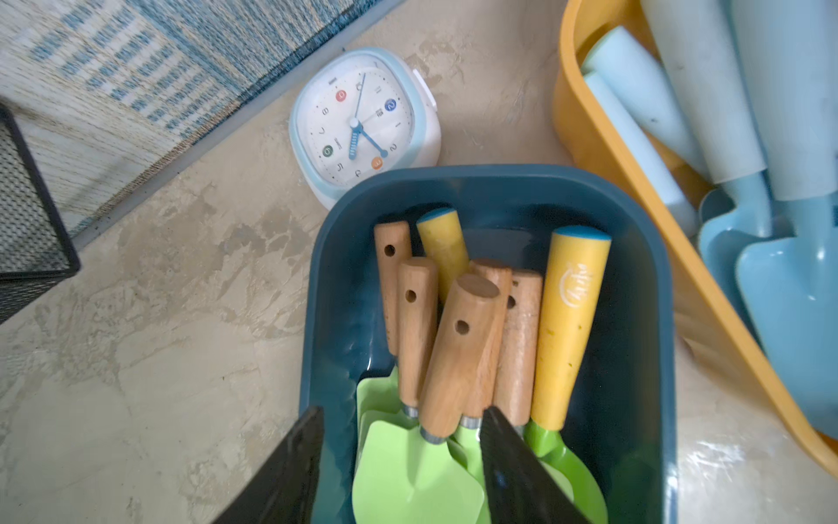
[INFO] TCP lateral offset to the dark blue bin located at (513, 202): 5.9cm right
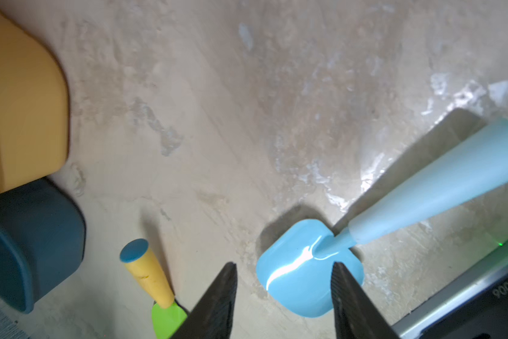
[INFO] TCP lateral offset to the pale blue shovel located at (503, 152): 9.7cm right
